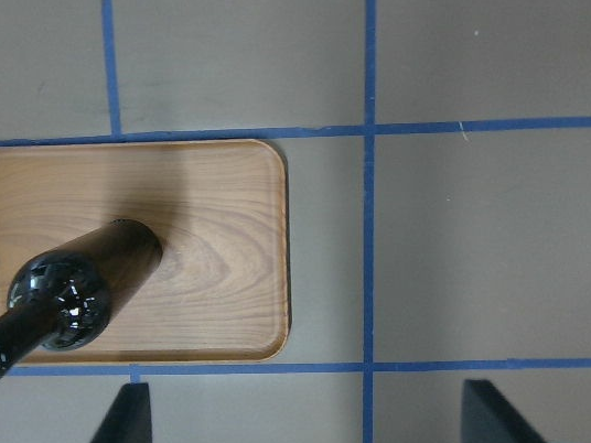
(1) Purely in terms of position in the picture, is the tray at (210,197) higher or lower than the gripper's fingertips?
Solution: higher
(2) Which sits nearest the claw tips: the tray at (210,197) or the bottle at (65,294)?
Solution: bottle
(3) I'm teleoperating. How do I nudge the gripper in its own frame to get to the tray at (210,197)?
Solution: left 6.4 cm, then up 3.5 cm, then forward 34.1 cm
